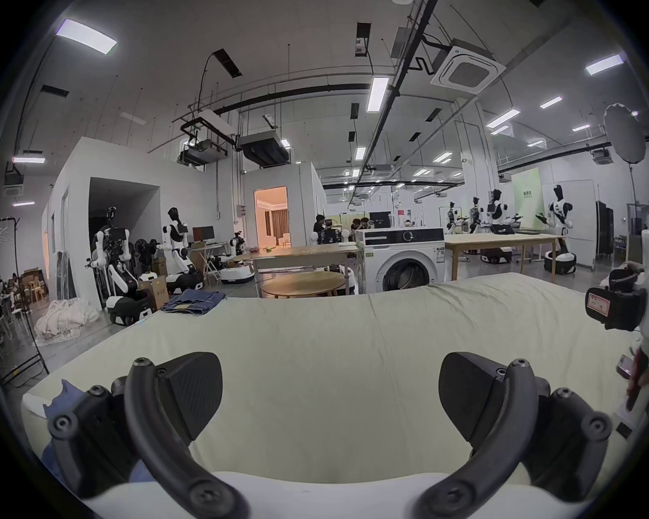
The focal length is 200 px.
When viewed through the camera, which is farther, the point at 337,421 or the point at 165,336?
the point at 165,336

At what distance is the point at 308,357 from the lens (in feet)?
1.475

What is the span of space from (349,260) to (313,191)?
5.167 m

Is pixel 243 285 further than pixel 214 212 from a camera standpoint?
No

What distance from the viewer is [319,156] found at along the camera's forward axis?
26.293 feet

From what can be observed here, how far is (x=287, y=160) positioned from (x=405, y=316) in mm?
6468

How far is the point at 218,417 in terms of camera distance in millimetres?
244

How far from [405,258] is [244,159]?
669.1cm

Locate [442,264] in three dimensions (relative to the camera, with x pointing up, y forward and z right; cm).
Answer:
(-4.0, 124.2, 83.5)

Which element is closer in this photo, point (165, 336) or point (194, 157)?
point (165, 336)

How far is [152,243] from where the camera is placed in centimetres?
300.6

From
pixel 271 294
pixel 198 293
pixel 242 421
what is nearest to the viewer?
pixel 242 421

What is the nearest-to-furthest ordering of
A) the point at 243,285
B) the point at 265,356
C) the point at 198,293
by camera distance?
the point at 265,356 < the point at 198,293 < the point at 243,285

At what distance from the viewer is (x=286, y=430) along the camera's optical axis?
9.33 inches

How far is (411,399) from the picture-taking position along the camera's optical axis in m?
0.277

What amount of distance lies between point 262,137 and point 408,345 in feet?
18.055

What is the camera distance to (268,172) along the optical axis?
236.40 inches

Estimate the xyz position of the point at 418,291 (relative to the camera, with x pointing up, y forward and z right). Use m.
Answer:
(-0.147, 0.834, 0.431)

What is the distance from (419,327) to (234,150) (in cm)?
657.1

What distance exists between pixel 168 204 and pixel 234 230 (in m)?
2.170

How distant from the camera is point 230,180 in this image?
5.381 m

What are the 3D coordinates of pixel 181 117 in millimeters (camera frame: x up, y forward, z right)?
(3475, 3188, -3529)

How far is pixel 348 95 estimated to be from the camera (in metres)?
4.897
